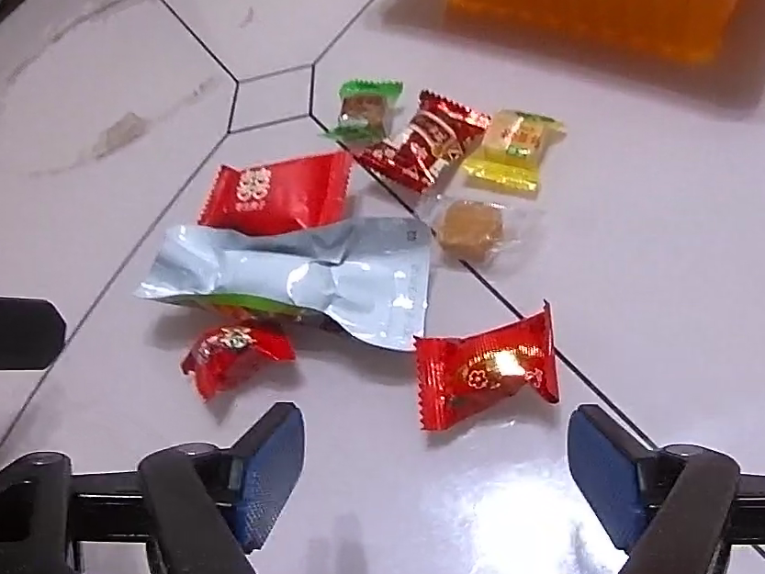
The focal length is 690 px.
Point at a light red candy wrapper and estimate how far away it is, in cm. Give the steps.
Position in the image: (464, 378)
Endpoints: (418, 385), (554, 352)
Span in the image = sqrt((554 - 418)^2 + (385 - 352)^2) = 140 px
Real span ≈ 4.4 cm
Depth = focal length * real span / span in the image = 690 * 4.4 / 140 = 21.7 cm
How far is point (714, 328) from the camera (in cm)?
22.5
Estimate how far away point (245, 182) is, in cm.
26.7
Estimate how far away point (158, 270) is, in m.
0.252
